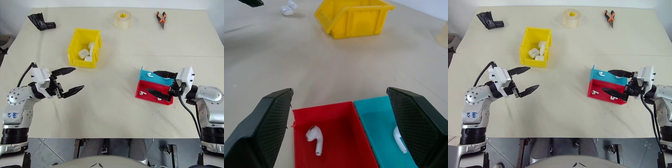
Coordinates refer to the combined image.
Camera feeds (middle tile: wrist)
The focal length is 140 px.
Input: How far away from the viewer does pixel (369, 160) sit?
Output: 0.147m or so.
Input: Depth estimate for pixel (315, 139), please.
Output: Pixel (315, 139) sits about 0.183m away.
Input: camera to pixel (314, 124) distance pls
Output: 0.198m.
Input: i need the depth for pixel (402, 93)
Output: It's roughly 0.083m from the lens.
